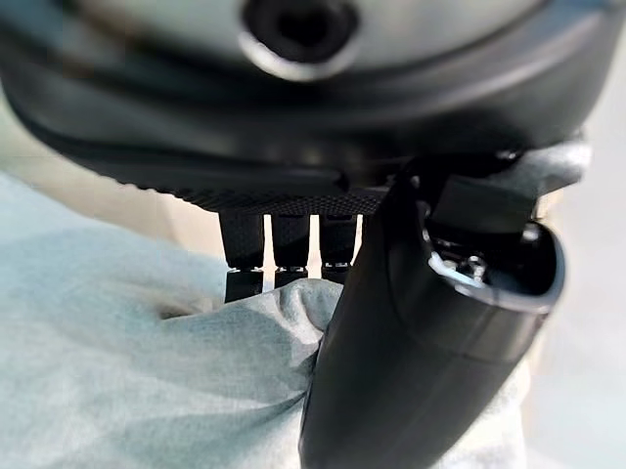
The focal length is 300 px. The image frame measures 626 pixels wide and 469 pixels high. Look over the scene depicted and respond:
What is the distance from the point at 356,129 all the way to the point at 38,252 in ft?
0.59

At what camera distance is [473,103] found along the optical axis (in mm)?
49

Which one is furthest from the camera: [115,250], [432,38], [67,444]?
[115,250]

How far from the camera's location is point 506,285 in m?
0.06

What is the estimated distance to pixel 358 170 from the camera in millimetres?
64

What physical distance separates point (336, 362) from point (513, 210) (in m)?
0.06

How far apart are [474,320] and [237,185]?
5.7 centimetres

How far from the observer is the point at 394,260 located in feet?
0.22

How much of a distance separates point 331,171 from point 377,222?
20 millimetres

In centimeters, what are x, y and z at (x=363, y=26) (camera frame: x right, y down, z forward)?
(0.5, -3.1, 4.2)

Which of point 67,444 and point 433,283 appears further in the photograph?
point 67,444

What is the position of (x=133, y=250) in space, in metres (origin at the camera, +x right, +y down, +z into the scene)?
(-0.107, 0.003, 0.164)

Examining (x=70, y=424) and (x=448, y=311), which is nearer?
(x=448, y=311)

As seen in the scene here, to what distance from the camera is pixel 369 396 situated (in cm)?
7.9

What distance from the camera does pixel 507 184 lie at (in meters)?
0.06

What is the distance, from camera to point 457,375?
0.07 metres

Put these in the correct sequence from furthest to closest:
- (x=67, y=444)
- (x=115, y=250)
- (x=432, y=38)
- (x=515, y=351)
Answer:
(x=115, y=250) → (x=67, y=444) → (x=515, y=351) → (x=432, y=38)

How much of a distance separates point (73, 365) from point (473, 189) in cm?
15.6

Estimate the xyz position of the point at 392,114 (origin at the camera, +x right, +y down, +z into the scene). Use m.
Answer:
(0.011, -0.022, 0.050)

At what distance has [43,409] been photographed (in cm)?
11.0

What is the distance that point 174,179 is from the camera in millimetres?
62

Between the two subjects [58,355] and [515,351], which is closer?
[515,351]

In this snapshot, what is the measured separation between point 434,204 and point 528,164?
2.0 centimetres
